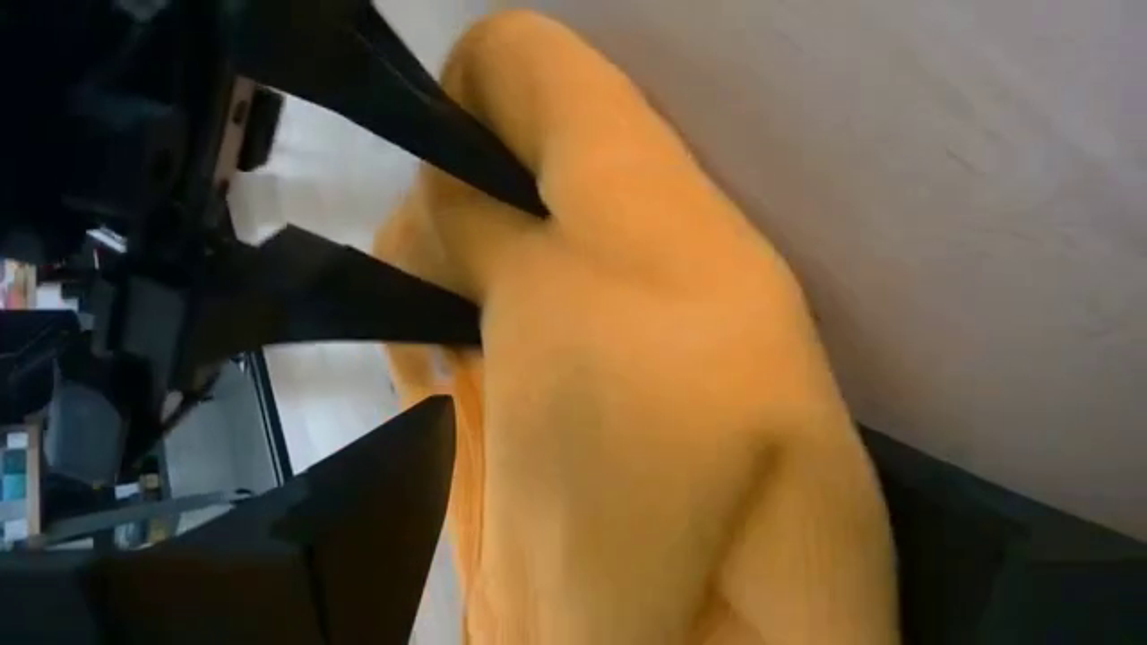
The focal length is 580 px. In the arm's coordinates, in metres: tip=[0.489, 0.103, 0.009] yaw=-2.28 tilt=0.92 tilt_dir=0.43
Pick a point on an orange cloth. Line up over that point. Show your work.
Orange cloth: at (664, 395)
Spot straight below the gripper: (632, 422)
Error right in the picture: about 0.018 m
Error up in the picture: about 0.007 m
Picture right, in the arm's axes = (cos(yaw), sin(yaw)) = (cos(-2.28), sin(-2.28)) = (-0.651, -0.759)
Picture up, in the arm's axes = (-sin(yaw), cos(yaw)) = (0.759, -0.651)
Move = error right * picture right + error up * picture up = 0.018 * (-0.651, -0.759) + 0.007 * (0.759, -0.651) = (-0.006, -0.018) m
Target = tip + move = (0.489, 0.103) + (-0.006, -0.018) = (0.483, 0.085) m
Distance to move = sqrt((-0.006)^2 + (-0.018)^2) = 0.019 m
Lined up to begin with (within 0.02 m)? 0.019 < 0.02, so yes
